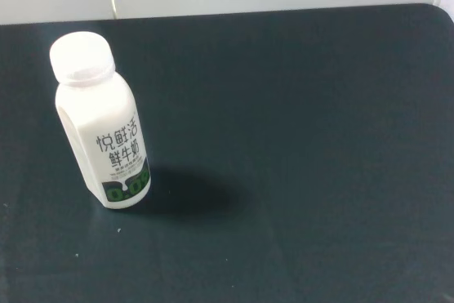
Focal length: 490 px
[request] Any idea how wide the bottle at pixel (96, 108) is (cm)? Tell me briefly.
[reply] 5.8cm or so.
